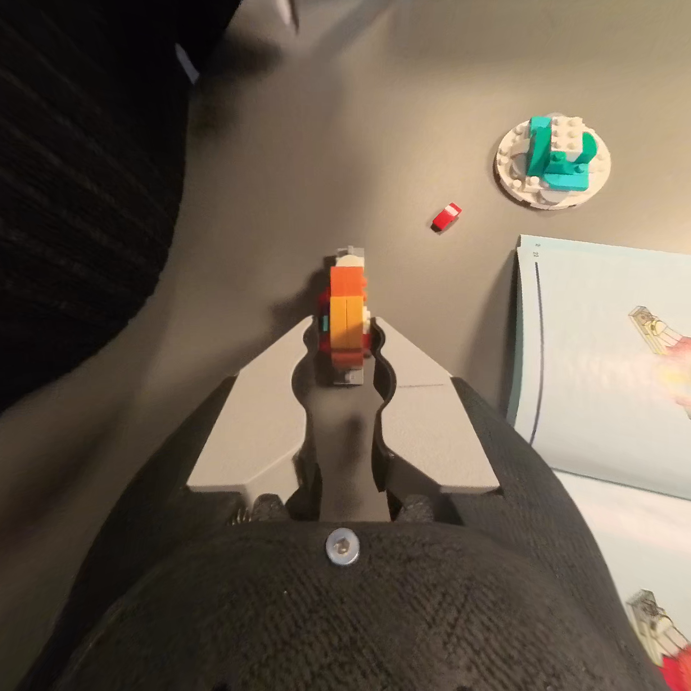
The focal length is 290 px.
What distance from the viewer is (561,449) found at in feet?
0.430

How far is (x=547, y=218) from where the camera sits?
171mm

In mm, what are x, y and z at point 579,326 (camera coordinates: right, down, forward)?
(114, -9, 141)

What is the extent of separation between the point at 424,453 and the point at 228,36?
0.340 metres

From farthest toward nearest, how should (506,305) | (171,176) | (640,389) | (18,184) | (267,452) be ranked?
(171,176), (506,305), (640,389), (18,184), (267,452)

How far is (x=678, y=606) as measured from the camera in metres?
0.116

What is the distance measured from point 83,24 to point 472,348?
0.742ft

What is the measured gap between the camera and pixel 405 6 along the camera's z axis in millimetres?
222

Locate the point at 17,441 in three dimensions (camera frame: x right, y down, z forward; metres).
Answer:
(-0.196, 0.057, 0.173)

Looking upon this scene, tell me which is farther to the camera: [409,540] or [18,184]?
[18,184]

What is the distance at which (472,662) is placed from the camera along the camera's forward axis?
0.127ft

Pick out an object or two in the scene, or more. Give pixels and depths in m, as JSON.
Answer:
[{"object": "small red brick", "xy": [445, 217], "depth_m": 0.173}, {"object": "dark sleeve", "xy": [75, 187], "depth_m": 0.125}, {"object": "open instruction booklet", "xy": [598, 355], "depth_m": 0.135}]

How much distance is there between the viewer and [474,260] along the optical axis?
0.557ft

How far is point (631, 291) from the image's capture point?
14.9 cm

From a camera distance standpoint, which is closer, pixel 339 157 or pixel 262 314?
pixel 262 314

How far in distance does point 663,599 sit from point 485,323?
134 mm

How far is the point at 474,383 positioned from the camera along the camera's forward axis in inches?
6.06

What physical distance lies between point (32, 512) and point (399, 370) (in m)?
0.221
